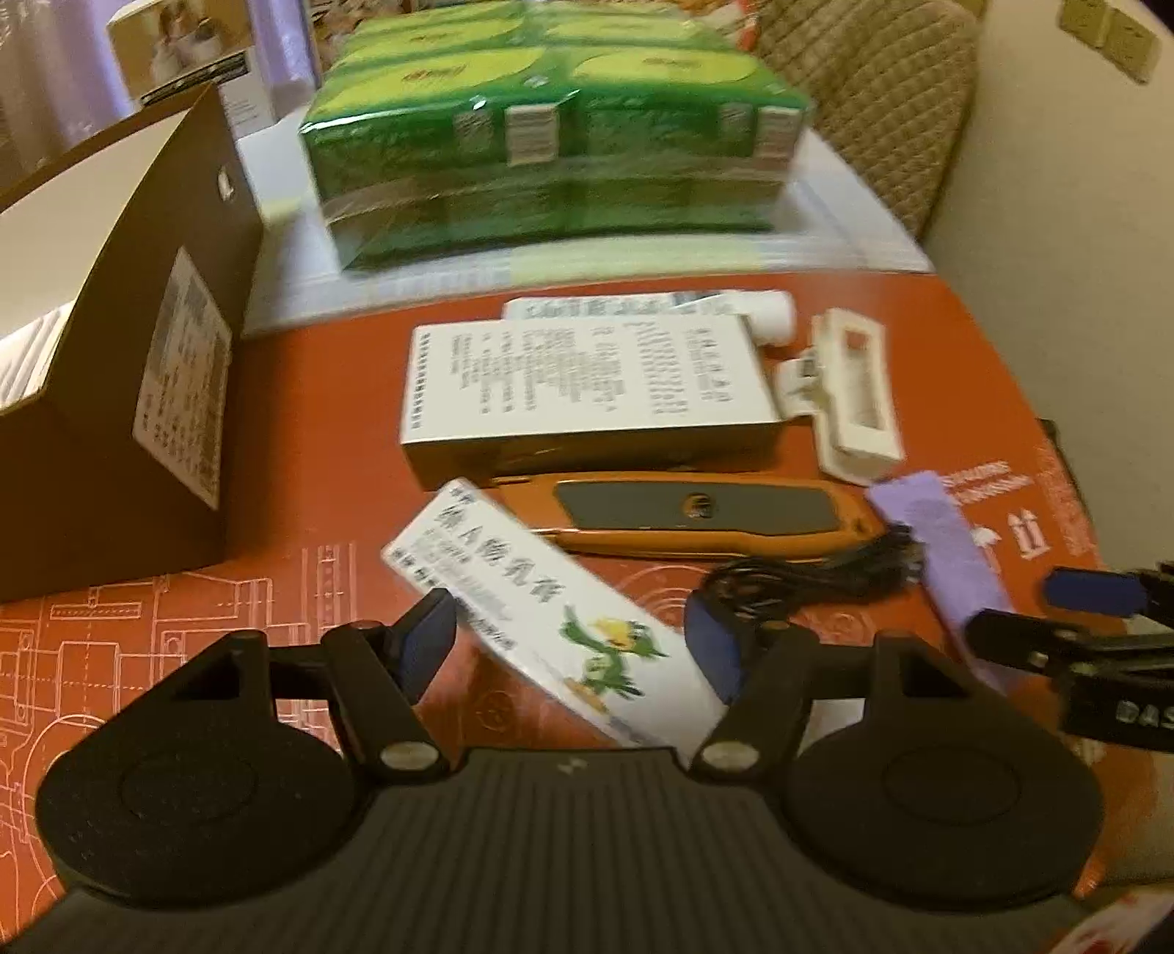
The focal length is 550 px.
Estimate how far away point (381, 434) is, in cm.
22.9
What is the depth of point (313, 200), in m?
0.32
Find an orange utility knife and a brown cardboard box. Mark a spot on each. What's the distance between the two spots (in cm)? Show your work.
Orange utility knife: at (609, 511), depth ≈ 19.5 cm
Brown cardboard box: at (108, 494), depth ≈ 13.5 cm
Difference across the image ≈ 17.0 cm
Depth difference = 19.5 - 13.5 = 6.0 cm
Total distance = √(difference across the image² + depth difference²) = √(17.0² + 6.0²) = 18.0 cm
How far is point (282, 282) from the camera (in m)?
0.28
